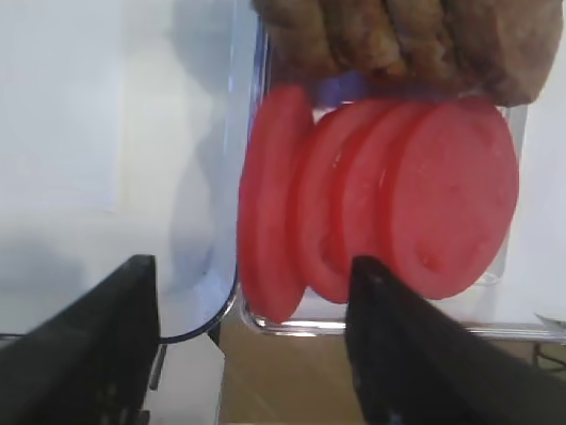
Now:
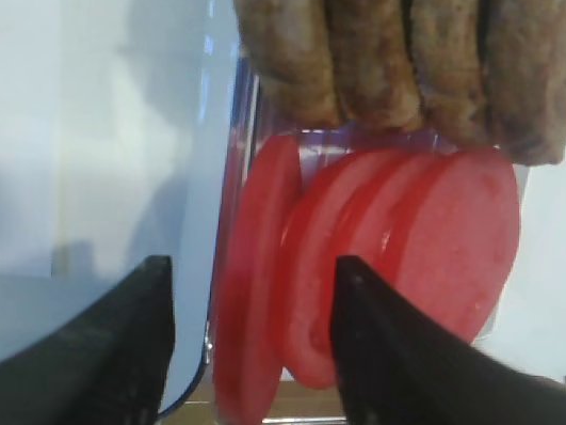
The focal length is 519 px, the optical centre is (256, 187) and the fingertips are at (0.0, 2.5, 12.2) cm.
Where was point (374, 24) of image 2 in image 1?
out of view
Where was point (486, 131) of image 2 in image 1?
[459, 71]
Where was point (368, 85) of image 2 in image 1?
[351, 31]
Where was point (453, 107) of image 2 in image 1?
[425, 49]
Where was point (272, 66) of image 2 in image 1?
[272, 15]
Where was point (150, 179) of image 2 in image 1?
[194, 134]
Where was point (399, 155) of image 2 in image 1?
[393, 104]
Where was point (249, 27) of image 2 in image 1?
out of view
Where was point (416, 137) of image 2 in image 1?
[408, 87]
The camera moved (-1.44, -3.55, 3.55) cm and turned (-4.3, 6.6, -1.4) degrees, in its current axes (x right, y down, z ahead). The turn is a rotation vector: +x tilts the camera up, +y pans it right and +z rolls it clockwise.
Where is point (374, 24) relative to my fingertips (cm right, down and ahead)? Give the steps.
In image 1: out of view, so can't triangulate
Depth ≈ 11.6 cm
Right of the camera = (x − centre x) × depth / focal length = (374 − 256) × 11.6 / 519 = 2.6 cm
Down from the camera = (y − centre y) × depth / focal length = (24 − 187) × 11.6 / 519 = -3.6 cm
From the fingertips = (right, down, depth) − fingertips = (2.6, -3.6, 11.6) − (0.0, 2.5, 12.2) = (2.6, -6.1, -0.6) cm
Would closing now pinch that exact spot? no
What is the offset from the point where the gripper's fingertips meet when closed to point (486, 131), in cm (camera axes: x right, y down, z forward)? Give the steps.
In image 1: (459, 71)
Lens distortion: small
With the camera's turn undone = (459, 71) rotated by (4.3, -6.6, 1.4) degrees = (399, 39)
Parallax in y = 39 − 131 = -92 px
Pixels from centre = 39 − 187 = -148 px
Depth = (focal length × move down − pixels from centre × move ahead) / parallax = (519 × (-3.55) − (-148) × 3.55) / (-92) = (-1842.45 − (-525.4)) / (-92) = -1317.05 / (-92) = 14.3 cm
Right of the camera = (x − centre x) × depth / focal length = (486 − 256) × 14.3 / 519 = 6.3 cm
Down from the camera = (y − centre y) × depth / focal length = (131 − 187) × 14.3 / 519 = -1.5 cm
From the fingertips = (right, down, depth) − fingertips = (6.3, -1.5, 14.3) − (0.0, 2.5, 12.2) = (6.3, -4.0, 2.1) cm
Would closing now pinch that exact spot? no
